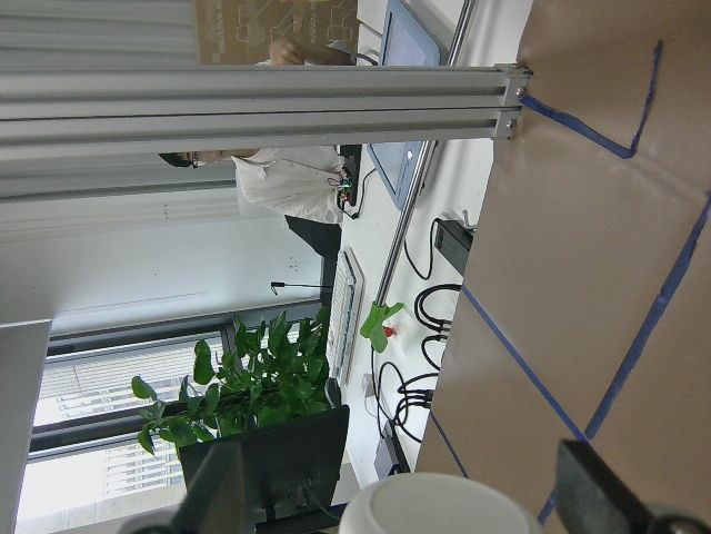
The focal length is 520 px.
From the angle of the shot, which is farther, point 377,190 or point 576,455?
point 377,190

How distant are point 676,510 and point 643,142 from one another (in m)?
0.27

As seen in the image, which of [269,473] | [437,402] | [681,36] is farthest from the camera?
[269,473]

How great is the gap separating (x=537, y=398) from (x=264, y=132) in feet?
1.22

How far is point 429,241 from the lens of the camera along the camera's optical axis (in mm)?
882

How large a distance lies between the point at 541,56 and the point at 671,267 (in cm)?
21.7

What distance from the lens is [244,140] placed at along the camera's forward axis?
1.375 ft

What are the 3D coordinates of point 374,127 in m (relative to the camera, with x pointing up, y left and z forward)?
(0.122, -0.015, 0.451)

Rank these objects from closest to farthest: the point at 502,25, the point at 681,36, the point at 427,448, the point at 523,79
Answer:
1. the point at 681,36
2. the point at 523,79
3. the point at 502,25
4. the point at 427,448

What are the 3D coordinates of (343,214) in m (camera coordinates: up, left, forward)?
(0.137, 0.036, 1.338)

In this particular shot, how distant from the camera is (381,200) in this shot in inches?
41.91

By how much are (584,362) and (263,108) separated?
350 mm

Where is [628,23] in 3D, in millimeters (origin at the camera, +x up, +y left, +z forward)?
(177, -196, 374)

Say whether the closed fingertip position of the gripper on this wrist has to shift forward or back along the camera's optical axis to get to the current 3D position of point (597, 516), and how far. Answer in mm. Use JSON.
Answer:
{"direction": "back", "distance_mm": 41}

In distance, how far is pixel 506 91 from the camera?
47.0 centimetres

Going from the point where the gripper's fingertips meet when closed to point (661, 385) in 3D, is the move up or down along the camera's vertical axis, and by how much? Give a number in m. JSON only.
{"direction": "down", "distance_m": 0.031}

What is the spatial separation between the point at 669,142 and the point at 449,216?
45.5 cm

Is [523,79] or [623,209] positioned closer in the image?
[623,209]

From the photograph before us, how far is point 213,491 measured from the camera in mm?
119

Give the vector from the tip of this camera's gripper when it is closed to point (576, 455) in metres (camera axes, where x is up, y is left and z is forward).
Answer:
(0.009, -0.044, -0.028)

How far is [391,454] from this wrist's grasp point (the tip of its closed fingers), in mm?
1017

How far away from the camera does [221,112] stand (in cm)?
40.1

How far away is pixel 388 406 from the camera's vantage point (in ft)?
3.85

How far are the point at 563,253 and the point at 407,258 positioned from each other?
0.51m

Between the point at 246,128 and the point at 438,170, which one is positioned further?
the point at 438,170

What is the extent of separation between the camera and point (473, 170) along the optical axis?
725 mm

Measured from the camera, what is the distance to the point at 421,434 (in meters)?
0.97
